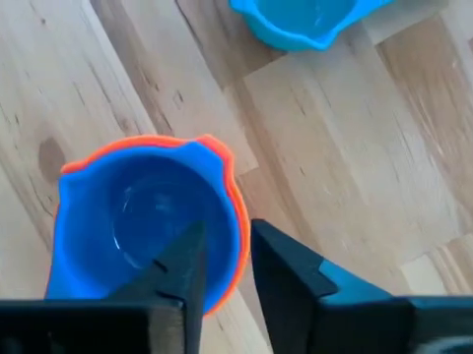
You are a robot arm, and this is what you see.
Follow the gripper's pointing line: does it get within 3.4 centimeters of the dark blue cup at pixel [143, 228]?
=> No.
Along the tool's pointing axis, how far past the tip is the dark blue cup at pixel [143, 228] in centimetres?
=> 5.5 centimeters.
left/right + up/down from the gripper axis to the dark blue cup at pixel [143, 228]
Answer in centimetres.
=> 4.1 centimeters to the left, 3.0 centimeters down.
